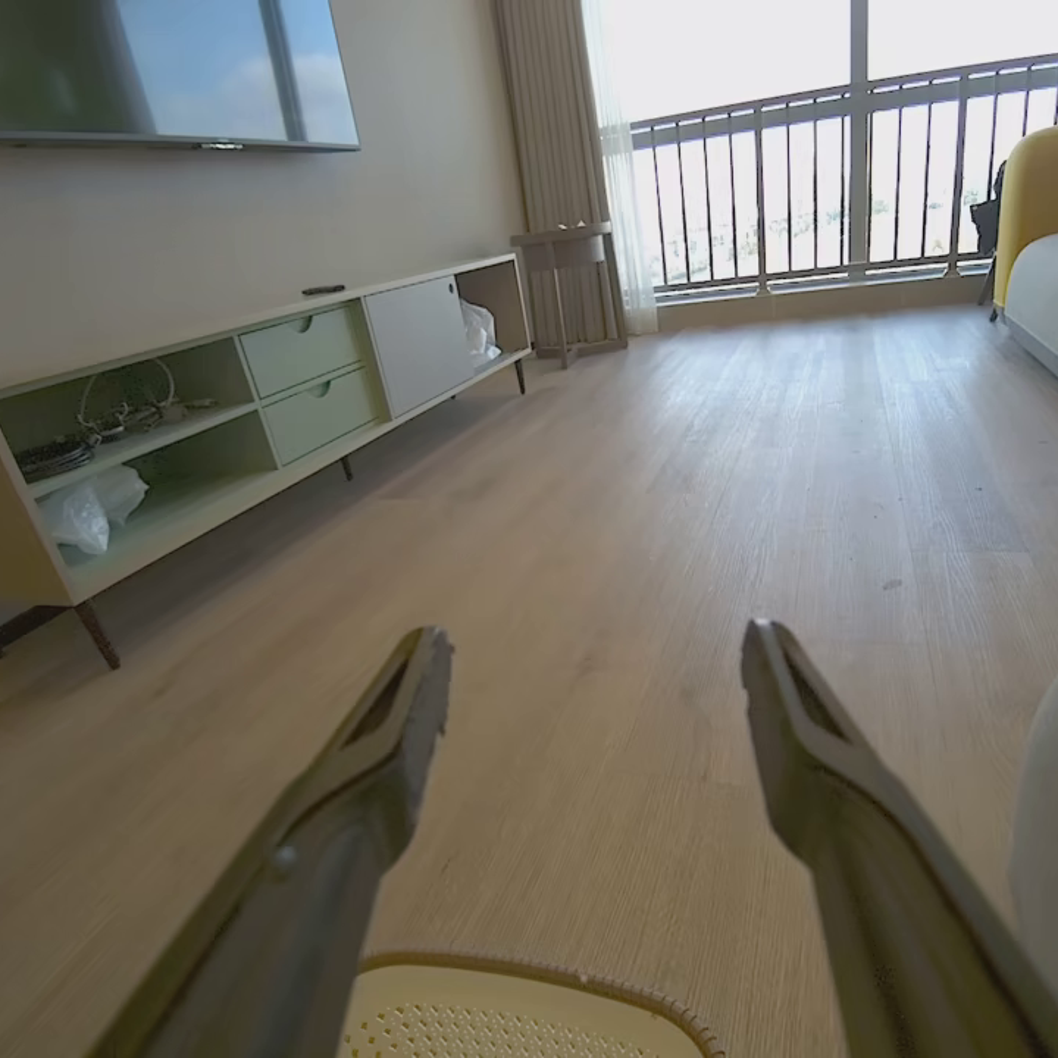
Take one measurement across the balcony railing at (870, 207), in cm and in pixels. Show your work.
Real size: about 78.5 cm
Opposite edges: (852, 85), (881, 274)
Size in the image = sqrt((881 - 852)^2 + (274 - 85)^2) = 191 px
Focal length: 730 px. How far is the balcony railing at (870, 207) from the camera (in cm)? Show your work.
Distance from the camera = focal length * real size / size in the image = 730 * 78.5 / 191 = 300.0 cm
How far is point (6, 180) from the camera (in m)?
1.345
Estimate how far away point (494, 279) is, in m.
2.577
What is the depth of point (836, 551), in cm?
126.0
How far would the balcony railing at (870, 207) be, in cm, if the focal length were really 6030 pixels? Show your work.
Distance from the camera = focal length * real size / size in the image = 6030 * 78.5 / 191 = 2478.3 cm
